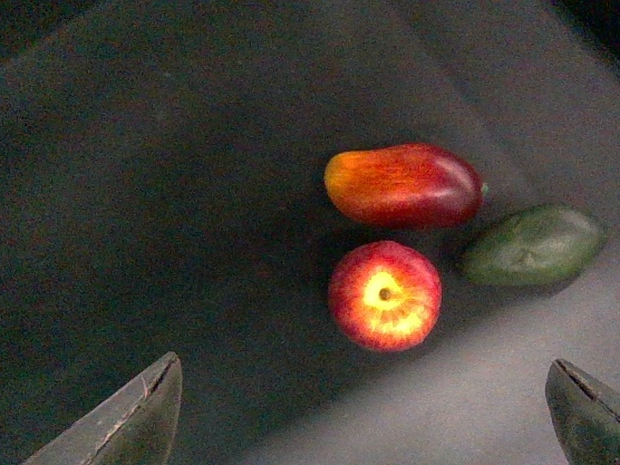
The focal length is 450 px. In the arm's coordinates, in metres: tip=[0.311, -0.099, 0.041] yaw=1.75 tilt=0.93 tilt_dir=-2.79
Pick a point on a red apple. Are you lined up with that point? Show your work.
Red apple: pixel (385, 294)
Spot straight below the gripper: (413, 428)
Offset right in the picture ~ -0.010 m
Offset up in the picture ~ 0.078 m
Picture right, in the arm's axes = (cos(yaw), sin(yaw)) = (cos(1.75), sin(1.75)) = (-0.178, 0.984)
Picture up, in the arm's axes = (-sin(yaw), cos(yaw)) = (-0.984, -0.178)
Move = offset right * picture right + offset up * picture up = -0.010 * (-0.178, 0.984) + 0.078 * (-0.984, -0.178) = (-0.075, -0.024) m
New position = tip + move = (0.311, -0.099) + (-0.075, -0.024) = (0.236, -0.123) m
Distance to move = sqrt((-0.075)**2 + (-0.024)**2) = 0.079 m
Lined up (within 0.02 m)? 0.079 >= 0.02, so no
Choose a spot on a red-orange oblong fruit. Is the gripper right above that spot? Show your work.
Red-orange oblong fruit: pixel (405, 184)
Spot straight below the gripper: (413, 428)
Offset right in the picture ~ 0.007 m
Offset up in the picture ~ 0.169 m
Picture right, in the arm's axes = (cos(yaw), sin(yaw)) = (cos(1.75), sin(1.75)) = (-0.178, 0.984)
Picture up, in the arm's axes = (-sin(yaw), cos(yaw)) = (-0.984, -0.178)
Move = offset right * picture right + offset up * picture up = 0.007 * (-0.178, 0.984) + 0.169 * (-0.984, -0.178) = (-0.168, -0.023) m
New position = tip + move = (0.311, -0.099) + (-0.168, -0.023) = (0.143, -0.122) m
Distance to move = sqrt((-0.168)**2 + (-0.023)**2) = 0.170 m
Lined up (within 0.02 m)? 0.170 >= 0.02, so no
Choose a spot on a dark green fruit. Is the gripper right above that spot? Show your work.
Dark green fruit: pixel (533, 244)
Spot straight below the gripper: (413, 428)
Offset right in the picture ~ 0.090 m
Offset up in the picture ~ 0.115 m
Picture right, in the arm's axes = (cos(yaw), sin(yaw)) = (cos(1.75), sin(1.75)) = (-0.178, 0.984)
Picture up, in the arm's axes = (-sin(yaw), cos(yaw)) = (-0.984, -0.178)
Move = offset right * picture right + offset up * picture up = 0.090 * (-0.178, 0.984) + 0.115 * (-0.984, -0.178) = (-0.129, 0.068) m
New position = tip + move = (0.311, -0.099) + (-0.129, 0.068) = (0.182, -0.031) m
Distance to move = sqrt((-0.129)**2 + 0.068**2) = 0.146 m
Lined up (within 0.02 m)? 0.146 >= 0.02, so no
